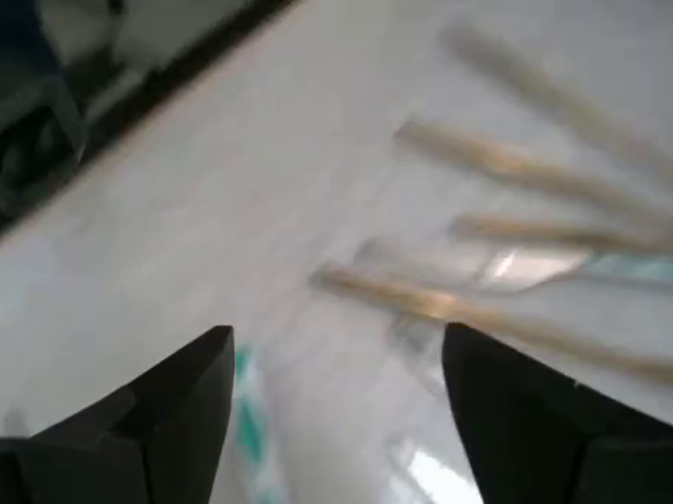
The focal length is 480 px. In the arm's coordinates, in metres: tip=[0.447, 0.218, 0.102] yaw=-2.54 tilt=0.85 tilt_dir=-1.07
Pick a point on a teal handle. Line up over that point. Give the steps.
Teal handle: at (251, 438)
Going straight down, the gripper lands at: (286, 426)
Error right in the image ≈ -0.014 m
Error up in the image ≈ -0.005 m
Image right, in the arm's axes = (cos(yaw), sin(yaw)) = (cos(-2.54), sin(-2.54)) = (-0.824, -0.566)
Image up, in the arm's axes = (-sin(yaw), cos(yaw)) = (0.566, -0.824)
Move = error right × image right + error up × image up = -0.014 × (-0.824, -0.566) + (-0.005) × (0.566, -0.824) = (0.009, 0.012) m
New position = tip + move = (0.447, 0.218) + (0.009, 0.012) = (0.456, 0.230) m
Length of the move = √(0.009² + 0.012²) = 0.015 m
Lined up already (within 0.02 m)? 0.015 < 0.02, so yes
